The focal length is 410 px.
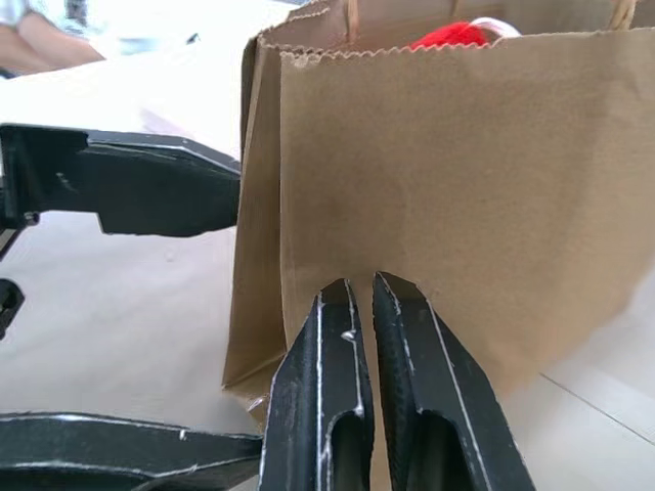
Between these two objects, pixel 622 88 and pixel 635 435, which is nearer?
pixel 622 88

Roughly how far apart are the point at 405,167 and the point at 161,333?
0.152 m

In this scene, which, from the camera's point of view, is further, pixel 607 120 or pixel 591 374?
pixel 591 374

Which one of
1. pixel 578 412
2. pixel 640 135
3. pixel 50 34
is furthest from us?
pixel 50 34

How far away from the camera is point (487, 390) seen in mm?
62

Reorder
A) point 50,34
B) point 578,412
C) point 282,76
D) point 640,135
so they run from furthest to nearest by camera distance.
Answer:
point 50,34
point 578,412
point 640,135
point 282,76

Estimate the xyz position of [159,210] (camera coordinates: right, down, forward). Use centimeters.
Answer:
(-4.8, -1.0, 11.8)

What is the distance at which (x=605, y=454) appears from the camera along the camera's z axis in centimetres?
15.0

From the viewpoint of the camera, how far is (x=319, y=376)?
62mm

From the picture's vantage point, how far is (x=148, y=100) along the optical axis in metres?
0.438

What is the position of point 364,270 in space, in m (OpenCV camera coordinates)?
(0.011, 0.007, 0.104)

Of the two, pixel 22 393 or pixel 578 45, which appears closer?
pixel 578 45

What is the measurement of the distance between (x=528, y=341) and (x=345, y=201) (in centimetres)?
9.2

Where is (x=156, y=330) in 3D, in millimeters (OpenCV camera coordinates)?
(-81, 42, 196)

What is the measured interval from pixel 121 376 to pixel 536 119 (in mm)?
185

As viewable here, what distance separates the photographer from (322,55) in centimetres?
8.1

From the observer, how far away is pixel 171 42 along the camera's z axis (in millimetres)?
821

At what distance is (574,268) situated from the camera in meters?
0.128

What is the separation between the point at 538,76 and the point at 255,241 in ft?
0.275

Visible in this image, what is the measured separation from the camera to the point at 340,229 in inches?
3.93

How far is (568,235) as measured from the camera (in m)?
0.120

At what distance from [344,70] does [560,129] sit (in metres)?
0.063
